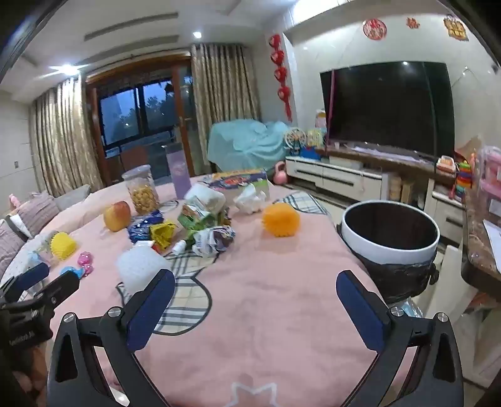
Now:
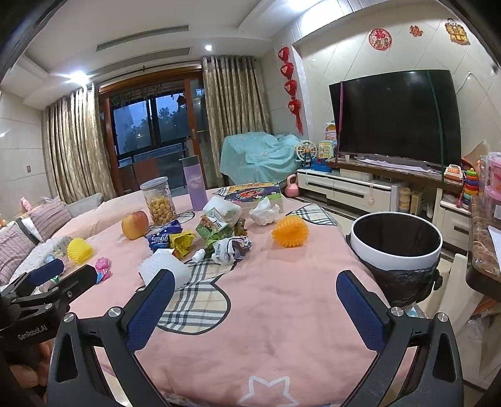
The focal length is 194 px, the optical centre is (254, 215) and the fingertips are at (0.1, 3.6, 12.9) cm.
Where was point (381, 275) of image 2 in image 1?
[375, 268]
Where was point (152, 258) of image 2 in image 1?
[132, 251]
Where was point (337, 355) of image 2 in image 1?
[330, 358]
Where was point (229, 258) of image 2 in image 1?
[211, 250]
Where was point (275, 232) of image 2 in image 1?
[262, 221]
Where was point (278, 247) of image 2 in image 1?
[265, 237]
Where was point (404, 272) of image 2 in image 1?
[400, 266]
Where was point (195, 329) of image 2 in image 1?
[175, 329]
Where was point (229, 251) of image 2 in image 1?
[211, 242]
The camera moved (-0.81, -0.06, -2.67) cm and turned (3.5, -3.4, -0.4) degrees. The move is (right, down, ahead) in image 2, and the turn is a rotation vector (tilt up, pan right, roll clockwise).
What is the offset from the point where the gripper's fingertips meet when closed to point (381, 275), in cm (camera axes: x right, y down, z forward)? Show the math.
Match in image 1: (375, 268)
Lens distortion: too large to triangulate
Depth by eye: about 24.2 cm
Right of the camera: about 19.6 cm
Down from the camera: about 9.3 cm
From the fingertips = (right, down, depth) - fingertips = (19.6, 9.3, 24.2) - (0.1, 3.6, 12.9) = (19.5, 5.7, 11.3) cm
Is that point where the fingertips would close? no
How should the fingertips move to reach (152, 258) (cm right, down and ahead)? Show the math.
Match in image 1: (132, 251)
Lens distortion: too large to triangulate
Depth by eye: about 27.6 cm
Right of the camera: about -16.5 cm
Down from the camera: about 7.0 cm
From the fingertips = (right, down, depth) - fingertips = (-16.5, 7.0, 27.6) - (0.1, 3.6, 12.9) = (-16.6, 3.4, 14.7) cm
Is that point where the fingertips would close? no
